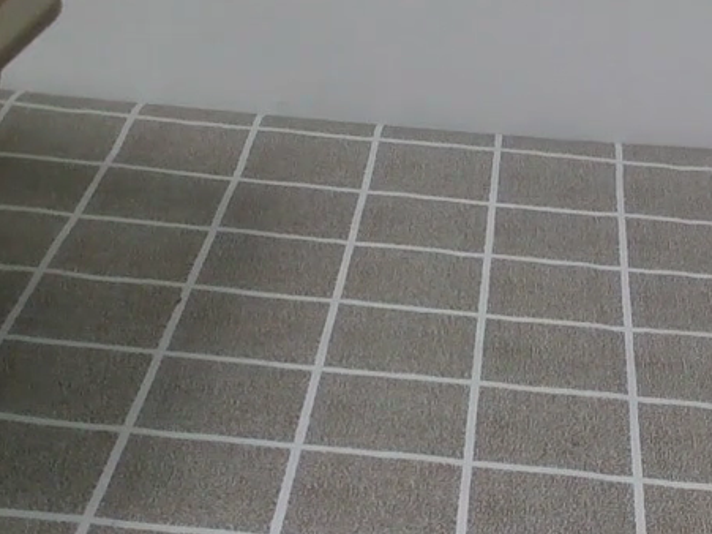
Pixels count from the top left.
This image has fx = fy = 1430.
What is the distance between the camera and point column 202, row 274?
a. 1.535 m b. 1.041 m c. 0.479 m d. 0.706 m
c
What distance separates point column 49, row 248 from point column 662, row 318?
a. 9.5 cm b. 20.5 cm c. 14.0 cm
b
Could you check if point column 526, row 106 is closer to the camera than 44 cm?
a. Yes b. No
b
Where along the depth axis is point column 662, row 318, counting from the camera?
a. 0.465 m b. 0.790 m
a
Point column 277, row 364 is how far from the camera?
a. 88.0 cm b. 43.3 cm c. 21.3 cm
b
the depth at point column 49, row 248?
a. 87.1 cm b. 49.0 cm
b
